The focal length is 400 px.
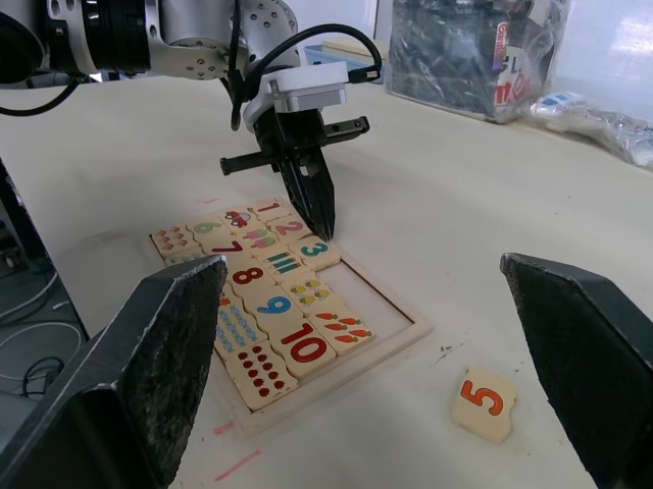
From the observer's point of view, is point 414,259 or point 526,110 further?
point 526,110

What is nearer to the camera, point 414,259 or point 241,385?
point 241,385

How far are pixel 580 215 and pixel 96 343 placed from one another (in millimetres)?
423

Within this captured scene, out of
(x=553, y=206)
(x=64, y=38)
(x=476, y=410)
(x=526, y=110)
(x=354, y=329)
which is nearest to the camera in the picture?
(x=476, y=410)

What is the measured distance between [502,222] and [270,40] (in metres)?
0.25

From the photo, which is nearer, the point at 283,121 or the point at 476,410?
the point at 476,410

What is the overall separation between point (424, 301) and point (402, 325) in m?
0.03

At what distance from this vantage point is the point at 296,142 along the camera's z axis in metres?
0.30

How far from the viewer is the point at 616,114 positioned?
1.797 feet

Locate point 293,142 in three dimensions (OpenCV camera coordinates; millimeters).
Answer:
(-22, -76, 303)

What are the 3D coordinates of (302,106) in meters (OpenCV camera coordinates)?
(-0.013, -0.089, 0.261)

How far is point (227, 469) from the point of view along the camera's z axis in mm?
173

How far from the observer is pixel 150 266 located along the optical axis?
28.8cm

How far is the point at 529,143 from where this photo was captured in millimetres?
545

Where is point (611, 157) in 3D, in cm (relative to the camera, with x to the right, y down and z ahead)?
(38.3, -11.2, 51.3)

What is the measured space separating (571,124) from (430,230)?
0.37 m

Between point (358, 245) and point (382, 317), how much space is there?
81 mm

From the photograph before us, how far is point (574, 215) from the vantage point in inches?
14.70

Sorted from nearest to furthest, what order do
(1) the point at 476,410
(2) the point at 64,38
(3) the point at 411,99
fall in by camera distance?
(1) the point at 476,410 → (2) the point at 64,38 → (3) the point at 411,99

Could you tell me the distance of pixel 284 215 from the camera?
34.6cm

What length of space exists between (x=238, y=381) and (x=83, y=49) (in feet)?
0.86

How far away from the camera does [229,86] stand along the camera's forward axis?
1.073 ft

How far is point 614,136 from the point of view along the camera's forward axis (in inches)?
20.15
